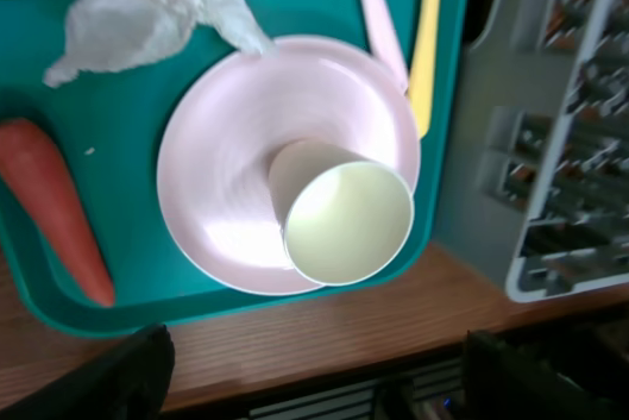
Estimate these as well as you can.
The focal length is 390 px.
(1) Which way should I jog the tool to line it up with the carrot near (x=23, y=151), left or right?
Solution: left
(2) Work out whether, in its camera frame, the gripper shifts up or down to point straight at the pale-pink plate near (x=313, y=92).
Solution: up
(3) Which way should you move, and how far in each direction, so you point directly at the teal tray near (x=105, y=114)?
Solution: 127mm to the left, then 21mm up
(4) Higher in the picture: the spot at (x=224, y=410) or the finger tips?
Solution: the finger tips
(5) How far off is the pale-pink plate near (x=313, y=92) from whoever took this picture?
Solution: 260mm
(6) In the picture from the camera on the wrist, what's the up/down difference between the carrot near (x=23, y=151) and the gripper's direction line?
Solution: 10mm up
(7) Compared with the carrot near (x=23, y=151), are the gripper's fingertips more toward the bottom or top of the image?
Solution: bottom
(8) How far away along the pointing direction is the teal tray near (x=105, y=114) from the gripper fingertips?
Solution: 159mm
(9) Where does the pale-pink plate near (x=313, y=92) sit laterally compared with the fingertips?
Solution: 3mm to the left
